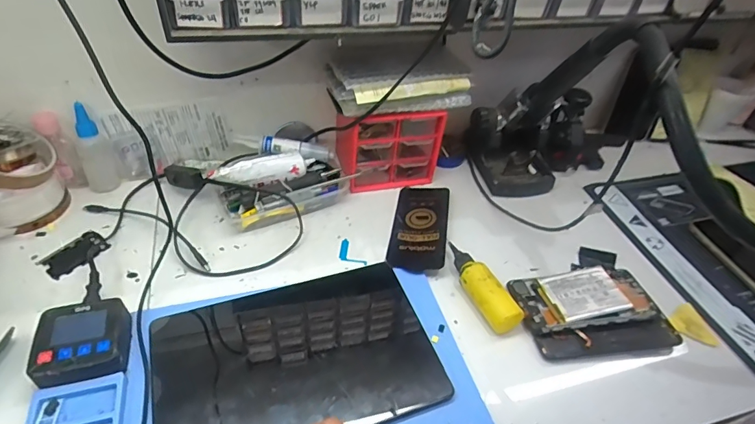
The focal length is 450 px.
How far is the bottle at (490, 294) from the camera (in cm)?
50.4
